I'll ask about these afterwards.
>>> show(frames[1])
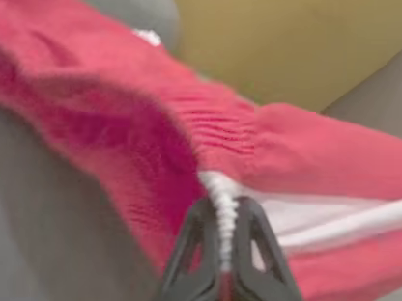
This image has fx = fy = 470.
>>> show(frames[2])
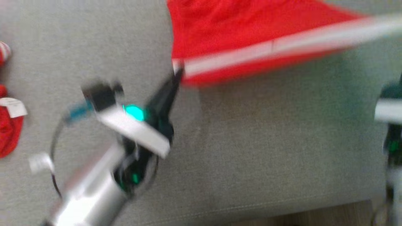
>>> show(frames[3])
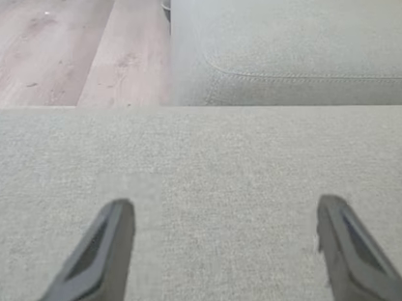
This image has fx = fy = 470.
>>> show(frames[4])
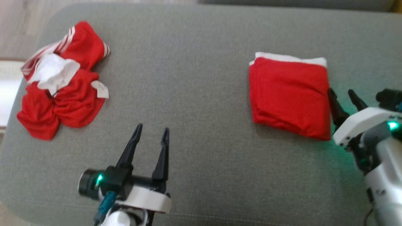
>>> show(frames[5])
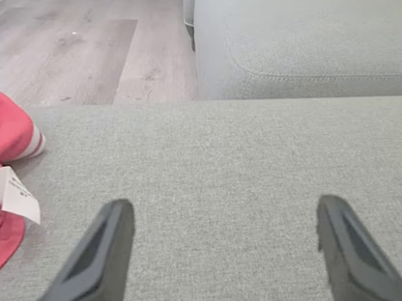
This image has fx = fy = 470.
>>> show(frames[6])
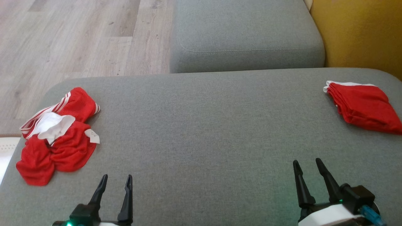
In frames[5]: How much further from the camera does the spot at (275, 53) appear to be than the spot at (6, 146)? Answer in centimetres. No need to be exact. Approx. 40 cm.
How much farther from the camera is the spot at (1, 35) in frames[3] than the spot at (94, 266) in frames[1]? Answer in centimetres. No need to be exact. 164 cm.
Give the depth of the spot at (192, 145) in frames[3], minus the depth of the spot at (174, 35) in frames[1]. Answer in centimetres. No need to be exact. -32 cm.
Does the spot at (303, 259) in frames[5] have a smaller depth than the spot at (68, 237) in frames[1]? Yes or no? No.
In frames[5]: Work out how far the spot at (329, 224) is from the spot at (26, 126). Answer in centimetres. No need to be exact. Approx. 33 cm.
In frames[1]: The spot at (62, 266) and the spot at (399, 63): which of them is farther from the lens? The spot at (399, 63).
